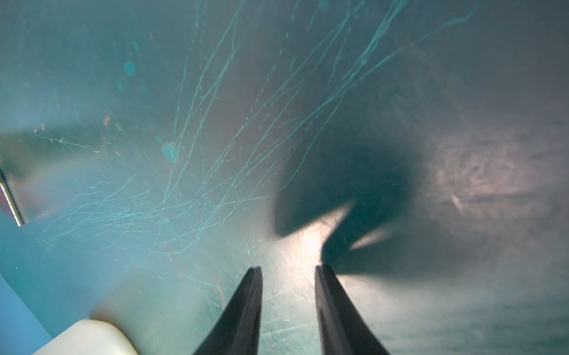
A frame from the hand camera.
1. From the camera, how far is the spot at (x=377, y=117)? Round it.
Somewhere near 0.07m.
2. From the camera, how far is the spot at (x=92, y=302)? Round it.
Somewhere near 0.27m.
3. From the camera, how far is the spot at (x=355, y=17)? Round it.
Somewhere near 0.06m.
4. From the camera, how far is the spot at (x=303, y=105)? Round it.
Somewhere near 0.08m.
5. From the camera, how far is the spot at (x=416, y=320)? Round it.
Somewhere near 0.09m.
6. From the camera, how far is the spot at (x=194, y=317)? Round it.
Somewhere near 0.17m.
